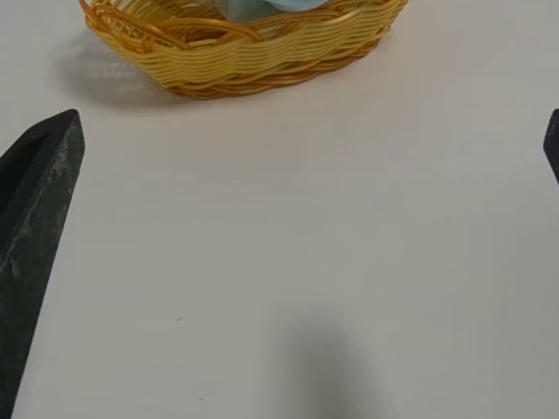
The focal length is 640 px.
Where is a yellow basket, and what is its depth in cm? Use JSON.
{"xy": [233, 34], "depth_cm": 28.2}
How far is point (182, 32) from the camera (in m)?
0.303
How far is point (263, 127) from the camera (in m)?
0.297
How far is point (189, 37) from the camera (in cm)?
30.4
